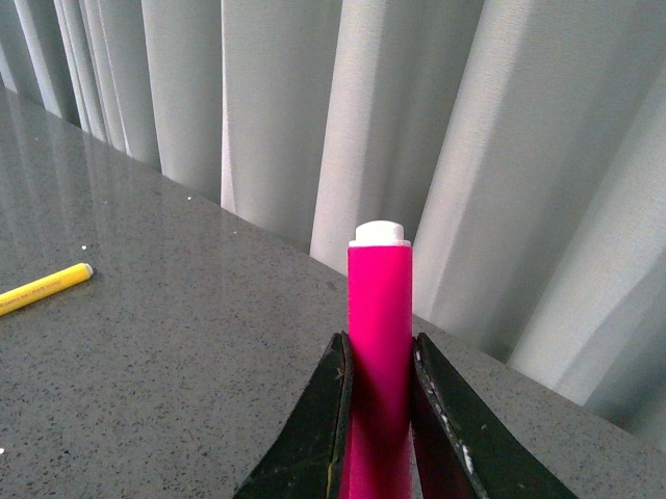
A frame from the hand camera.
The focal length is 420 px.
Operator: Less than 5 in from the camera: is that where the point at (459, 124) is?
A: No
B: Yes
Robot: A
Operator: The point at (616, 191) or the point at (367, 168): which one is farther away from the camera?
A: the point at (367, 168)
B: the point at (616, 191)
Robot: A
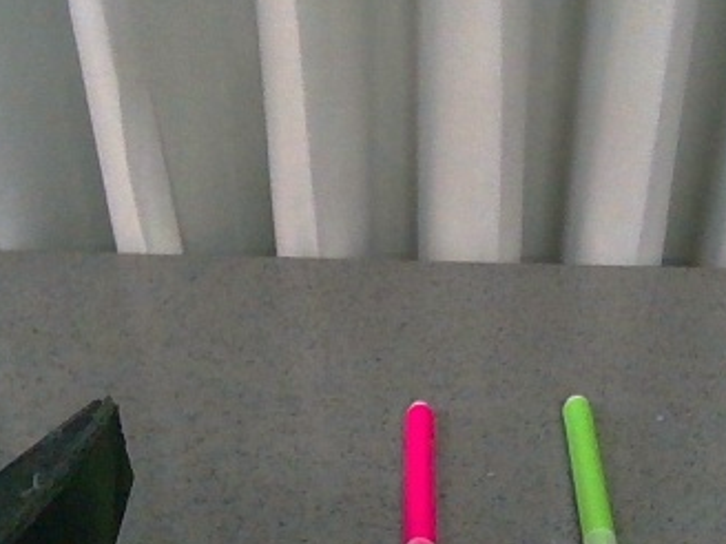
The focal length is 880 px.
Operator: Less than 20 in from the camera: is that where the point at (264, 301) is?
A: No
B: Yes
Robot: A
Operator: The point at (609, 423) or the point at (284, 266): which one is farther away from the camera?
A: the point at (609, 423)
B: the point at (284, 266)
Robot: B
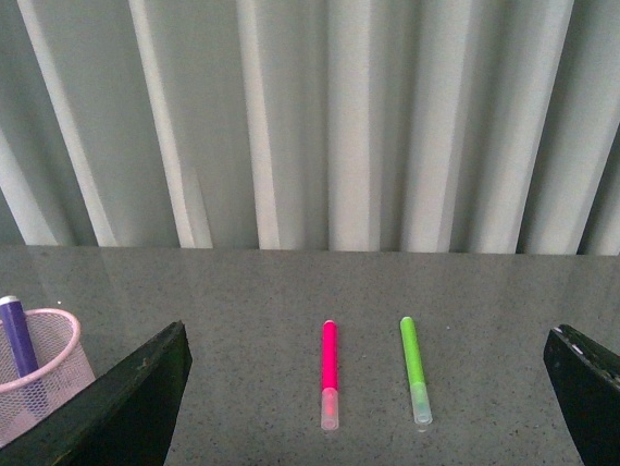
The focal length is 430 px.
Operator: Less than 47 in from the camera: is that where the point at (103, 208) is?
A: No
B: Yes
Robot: B
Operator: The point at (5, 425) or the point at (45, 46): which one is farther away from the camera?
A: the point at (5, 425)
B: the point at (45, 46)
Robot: B
